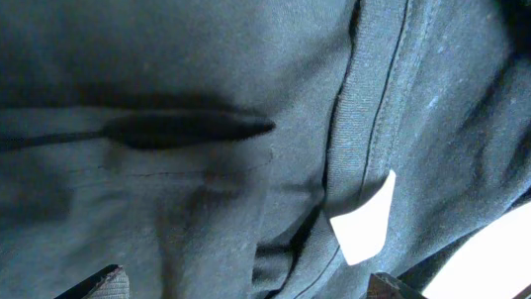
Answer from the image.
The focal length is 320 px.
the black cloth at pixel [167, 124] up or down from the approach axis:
up
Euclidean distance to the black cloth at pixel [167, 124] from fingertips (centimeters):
6.0
